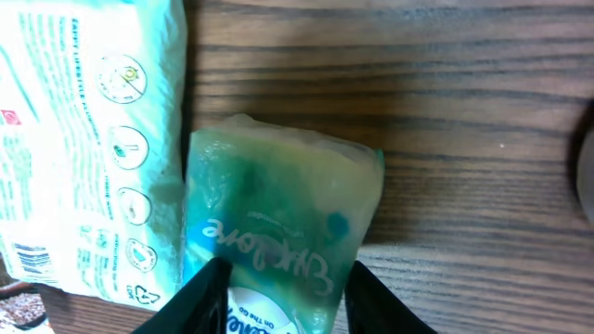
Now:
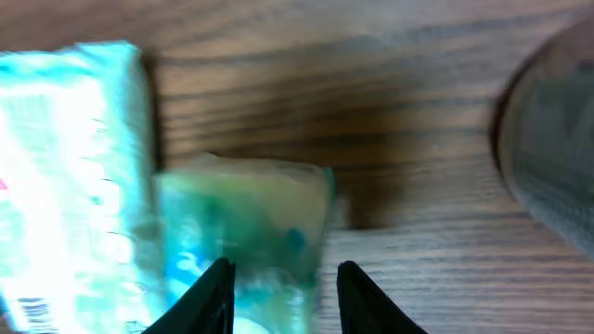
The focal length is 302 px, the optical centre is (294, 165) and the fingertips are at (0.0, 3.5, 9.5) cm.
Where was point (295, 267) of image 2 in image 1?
[331, 255]
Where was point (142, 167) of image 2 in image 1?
[170, 120]
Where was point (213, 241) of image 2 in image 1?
[245, 212]
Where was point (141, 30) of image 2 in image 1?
out of view
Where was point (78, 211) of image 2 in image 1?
[93, 160]
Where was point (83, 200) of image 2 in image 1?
[101, 148]
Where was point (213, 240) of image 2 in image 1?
[245, 211]
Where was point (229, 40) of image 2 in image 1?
out of view
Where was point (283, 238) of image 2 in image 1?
[324, 222]
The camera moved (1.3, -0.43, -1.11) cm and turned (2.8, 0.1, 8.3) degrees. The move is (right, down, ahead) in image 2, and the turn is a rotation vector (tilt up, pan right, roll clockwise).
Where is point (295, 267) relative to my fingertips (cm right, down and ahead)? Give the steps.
In image 1: (331, 255)
Lens distortion: small
With the camera's turn undone = (331, 255) rotated by (-2.8, -0.1, -8.3) degrees = (345, 265)
Parallax in x = 345 - 295 = 50 px
Pixels from centre = 345 - 294 = 51 px
Depth = (focal length · move right - pixels from centre · move ahead) / parallax = (302 · 1.3 - 51 · (-1.11)) / 50 = (392.6 - (-56.61)) / 50 = 449.21 / 50 = 9.0 cm
Right of the camera = (x - centre x) · depth / focal length = (295 - 294) · 9.0 / 302 = 0.0 cm
Down from the camera = (y - centre y) · depth / focal length = (267 - 165) · 9.0 / 302 = 3.0 cm
Offset = (right, down, depth) - fingertips = (0.0, 3.0, 9.0) - (0.0, 3.5, 9.5) = (0.0, -0.5, -0.5) cm
Between the fingers? yes
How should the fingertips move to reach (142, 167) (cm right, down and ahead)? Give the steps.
In image 1: (170, 120)
Lens distortion: small
With the camera's turn undone = (170, 120) rotated by (-2.8, -0.1, -8.3) degrees = (166, 153)
Parallax in x = 166 - 142 = 24 px
Pixels from centre = 166 - 294 = -128 px
Depth = (focal length · move right - pixels from centre · move ahead) / parallax = (302 · 1.3 - (-128) · (-1.11)) / 24 = (392.6 - 142.08) / 24 = 250.52 / 24 = 10.4 cm
Right of the camera = (x - centre x) · depth / focal length = (142 - 294) · 10.4 / 302 = -5.2 cm
Down from the camera = (y - centre y) · depth / focal length = (167 - 165) · 10.4 / 302 = 0.1 cm
Offset = (right, down, depth) - fingertips = (-5.2, 0.1, 10.4) - (0.0, 3.5, 9.5) = (-5.2, -3.4, 0.9) cm
Between the fingers? no
